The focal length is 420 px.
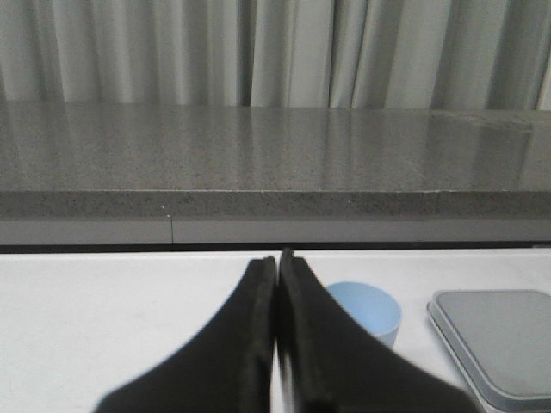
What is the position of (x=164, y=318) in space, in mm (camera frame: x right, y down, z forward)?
(-125, 147, 474)

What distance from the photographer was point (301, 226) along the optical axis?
2.017ft

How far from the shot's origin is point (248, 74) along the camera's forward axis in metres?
1.160

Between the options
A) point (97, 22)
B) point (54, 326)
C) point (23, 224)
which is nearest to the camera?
point (54, 326)

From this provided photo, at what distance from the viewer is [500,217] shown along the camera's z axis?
0.623 metres

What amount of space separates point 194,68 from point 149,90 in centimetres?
14.0

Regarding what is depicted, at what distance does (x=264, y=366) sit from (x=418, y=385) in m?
0.028

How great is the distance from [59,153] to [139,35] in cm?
51.2

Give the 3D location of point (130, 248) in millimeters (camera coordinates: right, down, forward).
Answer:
(-211, 88, 613)

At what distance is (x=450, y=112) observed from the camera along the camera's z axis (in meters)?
1.149

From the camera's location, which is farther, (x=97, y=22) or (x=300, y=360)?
(x=97, y=22)

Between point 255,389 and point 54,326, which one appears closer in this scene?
point 255,389

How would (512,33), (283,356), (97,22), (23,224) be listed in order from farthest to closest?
(512,33), (97,22), (23,224), (283,356)

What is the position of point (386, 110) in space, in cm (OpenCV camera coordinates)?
(29.9, -20.9, 115.1)

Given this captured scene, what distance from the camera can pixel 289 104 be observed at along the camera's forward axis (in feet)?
3.889

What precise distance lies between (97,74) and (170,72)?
196 mm

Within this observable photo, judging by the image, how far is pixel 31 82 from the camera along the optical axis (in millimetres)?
1116

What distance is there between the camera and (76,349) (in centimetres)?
42.7

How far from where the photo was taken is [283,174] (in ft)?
2.119

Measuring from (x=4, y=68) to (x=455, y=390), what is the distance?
4.256ft

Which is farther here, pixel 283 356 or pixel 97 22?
pixel 97 22

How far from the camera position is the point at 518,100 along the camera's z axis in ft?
4.017

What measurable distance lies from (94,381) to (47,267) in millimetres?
228
